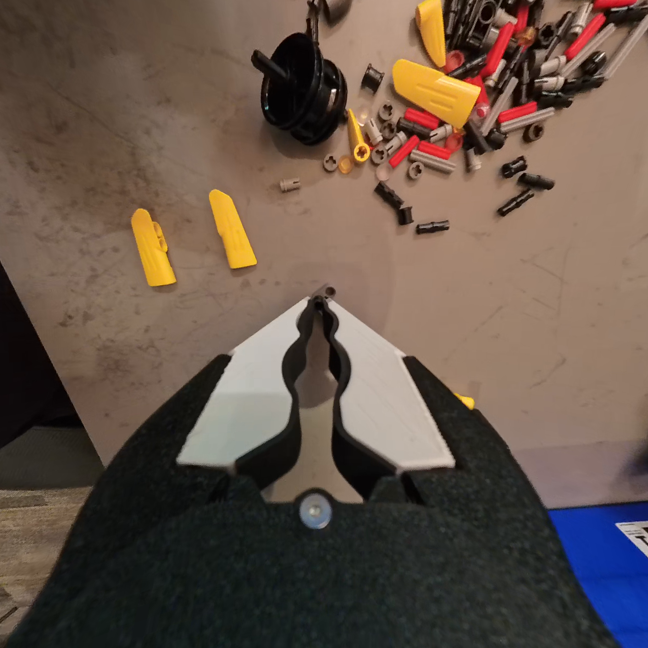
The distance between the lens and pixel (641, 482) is 22.4 cm.
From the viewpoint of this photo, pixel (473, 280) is 16.6 cm away.
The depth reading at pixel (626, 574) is 18.4 cm.
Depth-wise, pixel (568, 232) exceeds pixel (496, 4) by 4.0 cm.
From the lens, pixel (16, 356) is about 17.9 cm away.
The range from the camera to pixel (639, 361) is 18.6 cm.
